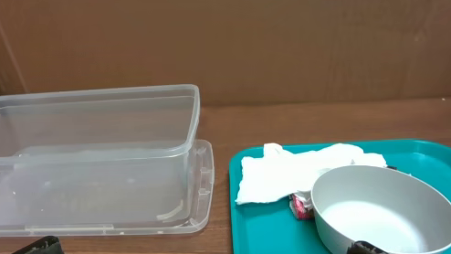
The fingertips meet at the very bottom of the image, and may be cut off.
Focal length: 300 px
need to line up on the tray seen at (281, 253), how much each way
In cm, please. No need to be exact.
right: 7 centimetres and down: 15 centimetres
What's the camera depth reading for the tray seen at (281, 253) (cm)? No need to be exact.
29 centimetres
